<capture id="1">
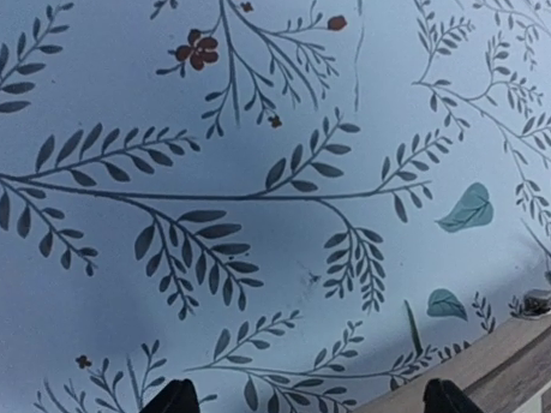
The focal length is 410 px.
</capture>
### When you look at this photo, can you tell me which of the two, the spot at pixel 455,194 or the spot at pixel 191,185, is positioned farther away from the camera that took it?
Probably the spot at pixel 455,194.

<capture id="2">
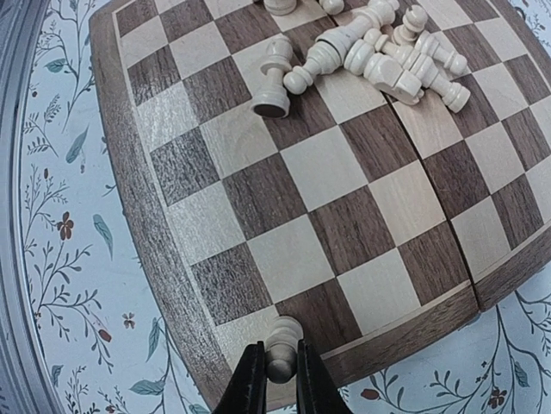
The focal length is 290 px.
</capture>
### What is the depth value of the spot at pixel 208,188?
5.3 inches or so.

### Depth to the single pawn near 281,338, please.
Depth: 3.9 inches.

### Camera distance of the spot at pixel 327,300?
Depth: 4.8 inches.

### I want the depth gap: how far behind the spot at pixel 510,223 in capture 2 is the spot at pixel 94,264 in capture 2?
Around 1.9 inches, I think.

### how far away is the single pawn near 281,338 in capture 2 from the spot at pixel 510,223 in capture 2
Close to 4.8 inches.

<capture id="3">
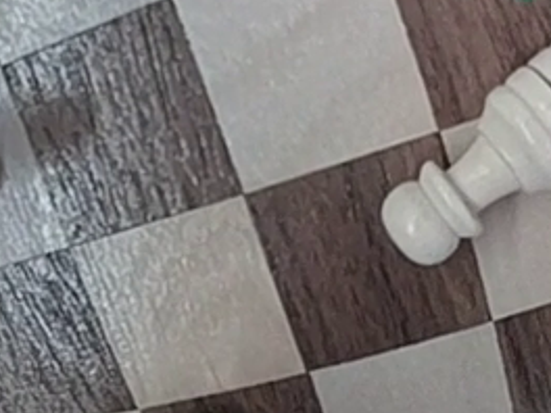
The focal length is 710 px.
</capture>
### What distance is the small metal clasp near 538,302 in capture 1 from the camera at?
The depth is 6.2 inches.

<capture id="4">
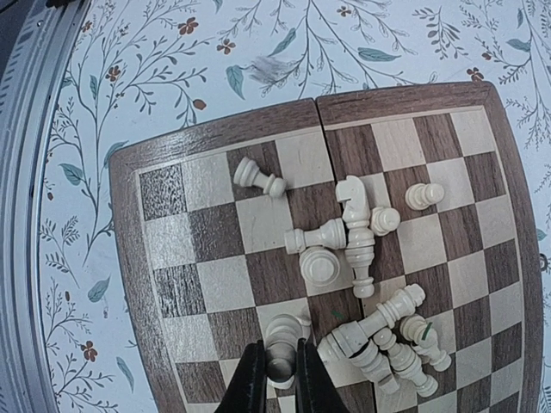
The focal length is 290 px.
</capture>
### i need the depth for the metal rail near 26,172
Close to 8.2 inches.

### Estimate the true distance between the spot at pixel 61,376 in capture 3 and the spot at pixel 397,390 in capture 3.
About 2.2 inches.

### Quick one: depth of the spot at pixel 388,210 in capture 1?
That's 5.4 inches.

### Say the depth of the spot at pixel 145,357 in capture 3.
The depth is 4.5 inches.

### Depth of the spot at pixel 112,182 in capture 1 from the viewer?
Maybe 4.3 inches.

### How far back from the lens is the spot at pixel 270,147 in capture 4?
That's 6.7 inches.

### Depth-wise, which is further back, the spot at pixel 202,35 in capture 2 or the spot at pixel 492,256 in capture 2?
The more distant is the spot at pixel 202,35 in capture 2.

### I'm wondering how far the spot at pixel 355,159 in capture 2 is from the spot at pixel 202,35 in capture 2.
Around 4.3 inches, point to point.

